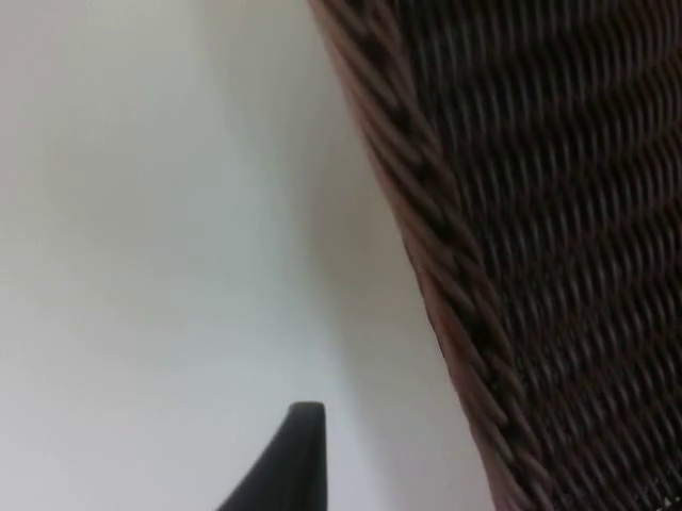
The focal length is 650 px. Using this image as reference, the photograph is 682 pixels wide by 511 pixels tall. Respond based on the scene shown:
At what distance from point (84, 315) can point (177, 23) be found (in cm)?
9.4

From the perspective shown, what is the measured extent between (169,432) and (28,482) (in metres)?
0.042

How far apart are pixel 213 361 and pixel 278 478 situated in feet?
0.328

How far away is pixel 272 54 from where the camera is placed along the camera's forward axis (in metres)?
0.213

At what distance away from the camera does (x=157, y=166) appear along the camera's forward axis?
7.97 inches

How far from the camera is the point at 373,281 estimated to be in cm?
22.9

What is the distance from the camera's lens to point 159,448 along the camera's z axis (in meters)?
0.207

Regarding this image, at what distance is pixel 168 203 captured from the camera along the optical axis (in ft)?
0.670

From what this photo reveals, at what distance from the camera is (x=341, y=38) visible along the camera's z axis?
0.523 feet

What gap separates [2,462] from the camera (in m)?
0.192

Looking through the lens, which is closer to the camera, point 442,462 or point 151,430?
point 151,430

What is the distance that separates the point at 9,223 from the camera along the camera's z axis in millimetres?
190

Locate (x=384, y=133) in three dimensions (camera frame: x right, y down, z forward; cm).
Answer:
(1.0, -3.4, 16.4)

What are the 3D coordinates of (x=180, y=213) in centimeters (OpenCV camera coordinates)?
(-5.2, -1.7, 20.6)

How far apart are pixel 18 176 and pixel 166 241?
0.045m

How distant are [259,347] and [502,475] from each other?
8.5cm

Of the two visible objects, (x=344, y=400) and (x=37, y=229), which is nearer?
(x=37, y=229)

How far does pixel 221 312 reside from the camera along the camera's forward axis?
21.1 centimetres

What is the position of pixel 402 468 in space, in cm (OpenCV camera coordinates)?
(2.1, 7.3, 23.6)

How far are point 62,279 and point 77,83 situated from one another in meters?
0.058

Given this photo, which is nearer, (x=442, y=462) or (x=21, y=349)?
(x=21, y=349)
